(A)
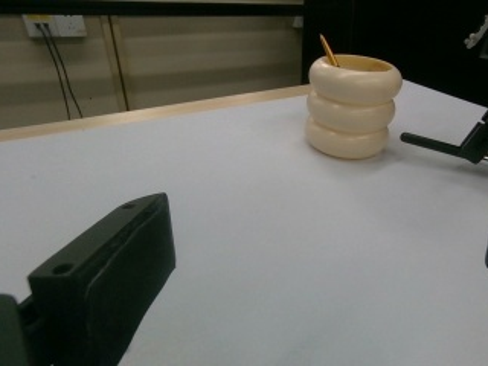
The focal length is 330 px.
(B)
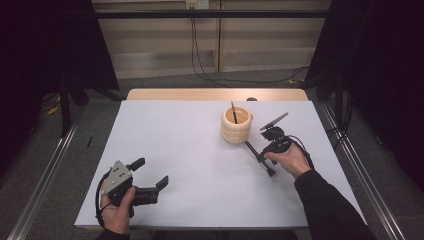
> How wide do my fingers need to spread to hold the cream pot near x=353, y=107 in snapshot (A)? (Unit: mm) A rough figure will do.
98
